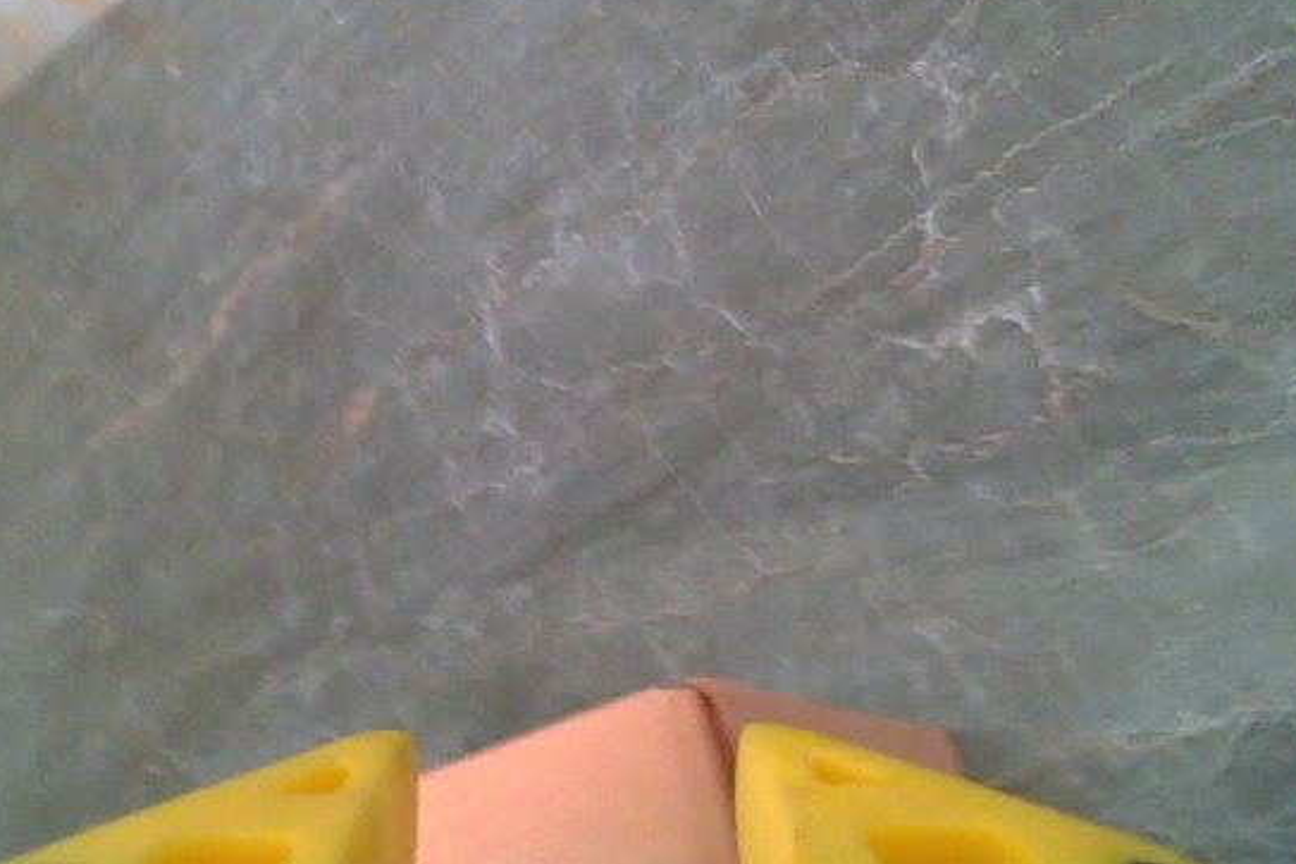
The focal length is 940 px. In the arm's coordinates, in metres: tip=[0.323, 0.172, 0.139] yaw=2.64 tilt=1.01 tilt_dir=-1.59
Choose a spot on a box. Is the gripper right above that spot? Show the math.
Box: pixel (559, 812)
Where the gripper would land: (703, 775)
Offset right in the image ≈ -0.020 m
Offset up in the image ≈ -0.004 m
Image right, in the arm's axes = (cos(yaw), sin(yaw)) = (cos(2.64), sin(2.64)) = (-0.877, 0.481)
Image up, in the arm's axes = (-sin(yaw), cos(yaw)) = (-0.481, -0.877)
Move = offset right · image right + offset up · image up = -0.020 · (-0.877, 0.481) + (-0.004) · (-0.481, -0.877) = (0.019, -0.006) m
Goal = tip + move = (0.323, 0.172) + (0.019, -0.006) = (0.342, 0.166) m
Distance to move = √(0.019² + (-0.006)²) = 0.01992 m
Lined up (within 0.02 m)? 0.01992 < 0.02, so yes
